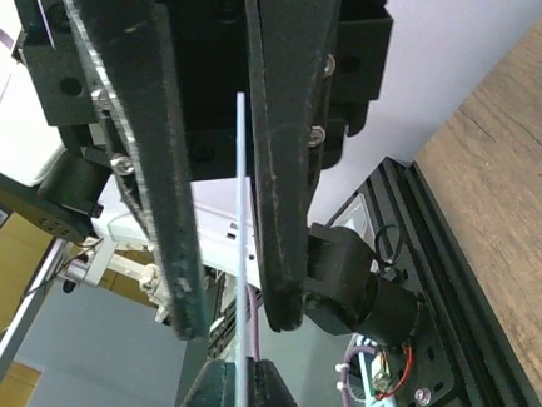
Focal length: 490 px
(1) Compared with the spot at column 313, row 103, is the spot at column 11, row 269 closer to the camera? (Y/N)
Solution: N
(2) Compared with the spot at column 123, row 119, is the spot at column 528, row 348 closer to the camera? (Y/N)
Solution: N
(3) Compared with the spot at column 228, row 234, is the spot at column 422, row 168 closer to the camera? (Y/N)
Solution: N
(4) Depth estimate for the spot at column 263, row 117, please. Answer in inches.
Solution: Roughly 3.7 inches
(5) What distance is there between the spot at column 422, row 168 and the spot at column 313, row 103 (inches)?
Solution: Roughly 22.9 inches
